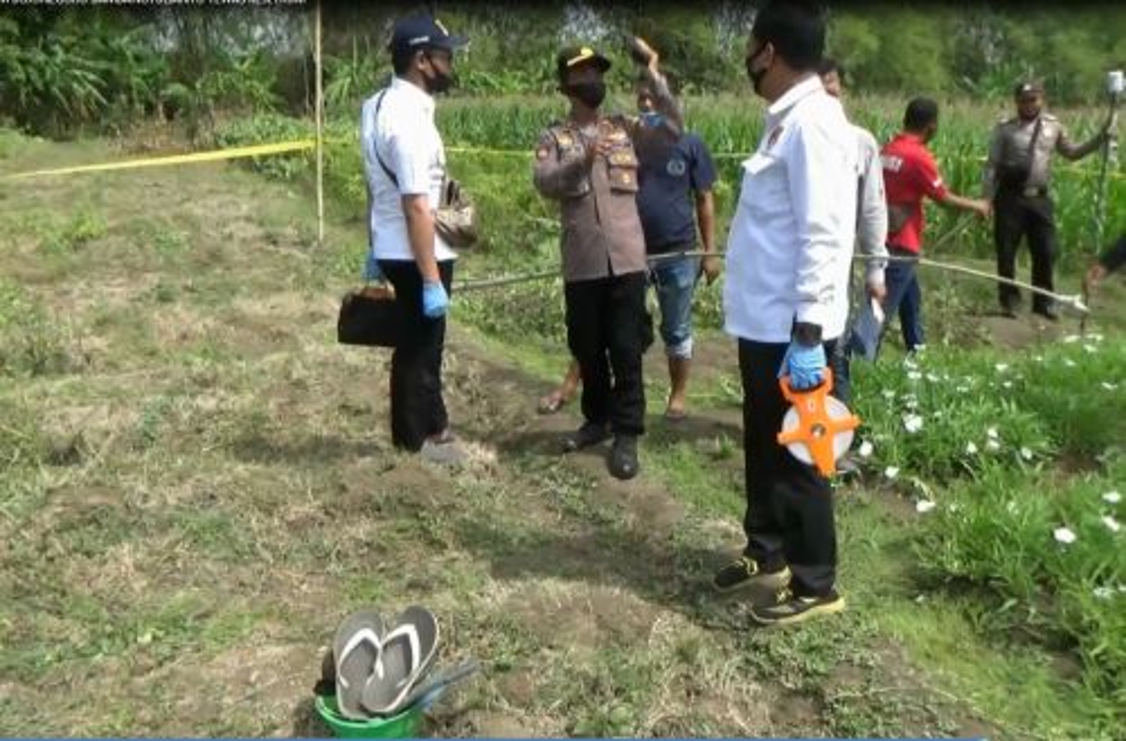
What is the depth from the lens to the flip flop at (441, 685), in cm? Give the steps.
Opposite edges: (408, 706), (470, 659)
Actual span across the line of sight ≈ 20.5 cm
Span in pixels = √((470 - 408)² + (706 - 659)²) = 78 px
Focal length ≈ 1120 px
Depth = focal length × actual span / span in pixels = 1120 × 20.5 / 78 = 294.4 cm
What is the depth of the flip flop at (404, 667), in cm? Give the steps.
Opposite edges: (428, 609), (372, 715)
Actual span across the line of sight ≈ 32.7 cm
Span in pixels = √((428 - 372)² + (715 - 609)²) = 120 px
Depth = focal length × actual span / span in pixels = 1120 × 32.7 / 120 = 305.2 cm
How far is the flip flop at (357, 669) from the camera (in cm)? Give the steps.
Opposite edges: (363, 611), (343, 717)
Actual span across the line of sight ≈ 29.3 cm
Span in pixels = √((363 - 343)² + (717 - 611)²) = 108 px
Depth = focal length × actual span / span in pixels = 1120 × 29.3 / 108 = 303.9 cm
